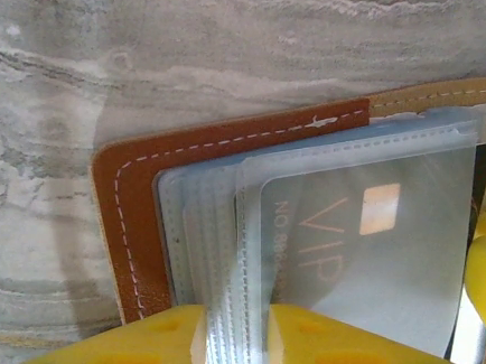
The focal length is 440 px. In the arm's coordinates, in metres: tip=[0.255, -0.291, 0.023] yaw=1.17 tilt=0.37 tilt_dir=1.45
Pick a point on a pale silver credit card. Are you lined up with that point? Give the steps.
Pale silver credit card: at (371, 241)
Where the gripper would land: (235, 326)
Error right in the picture ≈ 0.028 m
Error up in the picture ≈ 0.017 m
Picture right, in the arm's axes = (cos(yaw), sin(yaw)) = (cos(1.17), sin(1.17)) = (0.390, 0.921)
Picture up, in the arm's axes = (-sin(yaw), cos(yaw)) = (-0.921, 0.390)
Move = error right × picture right + error up × picture up = 0.028 × (0.390, 0.921) + 0.017 × (-0.921, 0.390) = (-0.005, 0.032) m
Goal = tip + move = (0.255, -0.291) + (-0.005, 0.032) = (0.250, -0.259) m
Distance to move = √((-0.005)² + 0.032²) = 0.032 m
Lined up (within 0.02 m)? 0.032 ≥ 0.02, so no
